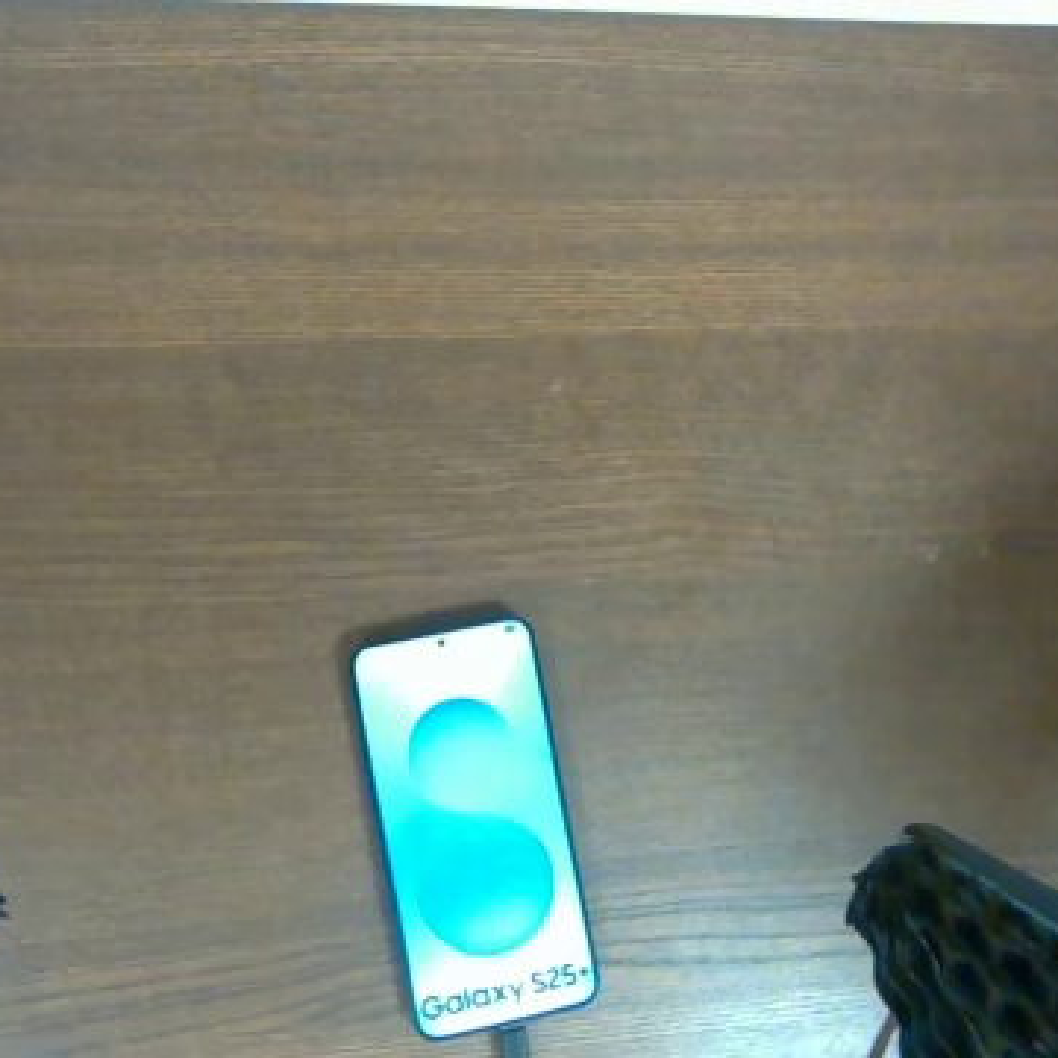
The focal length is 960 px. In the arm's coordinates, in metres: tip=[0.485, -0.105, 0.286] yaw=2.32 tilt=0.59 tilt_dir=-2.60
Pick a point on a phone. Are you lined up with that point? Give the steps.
Phone: pixel (448, 680)
Spot straight below the gripper: (340, 696)
Error right in the image ~ 0.043 m
Error up in the image ~ 0.007 m
Image right, in the arm's axes = (cos(yaw), sin(yaw)) = (cos(2.32), sin(2.32)) = (-0.681, 0.732)
Image up, in the arm's axes = (-sin(yaw), cos(yaw)) = (-0.732, -0.681)
Move = error right * image right + error up * image up = 0.043 * (-0.681, 0.732) + 0.007 * (-0.732, -0.681) = (-0.034, 0.027) m
Target = tip + move = (0.485, -0.105) + (-0.034, 0.027) = (0.451, -0.078) m
Distance to move = sqrt((-0.034)**2 + 0.027**2) = 0.043 m
Lined up (within 0.02 m)? 0.043 >= 0.02, so no
